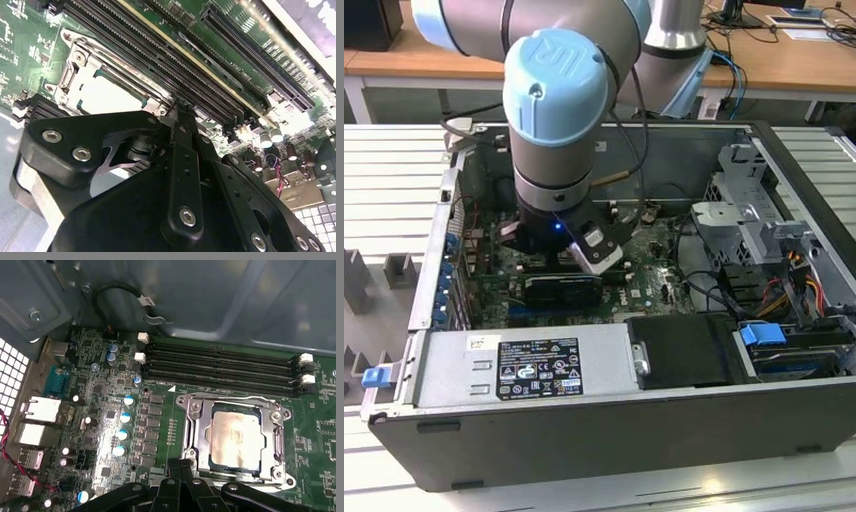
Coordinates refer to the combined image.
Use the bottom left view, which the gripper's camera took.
Check which of the spot at pixel <125, 437> and the spot at pixel <287, 276> is farther from the camera. Tell me briefly. -> The more distant is the spot at pixel <125, 437>.
Not the pixel distance, the real one: how far is the cpu cover at <273, 441> from the spot at pixel <308, 362> (cm)? Tell me briefly. -> Estimated: 7.9 centimeters.
distance from camera to the cpu cover at <273, 441> (cm)? Tell me briefly. -> It's 17.0 centimeters away.
For this image, determine the depth of the spot at pixel <308, 362>. Use cm. Tell me briefly. -> I'd say 18.4 centimeters.
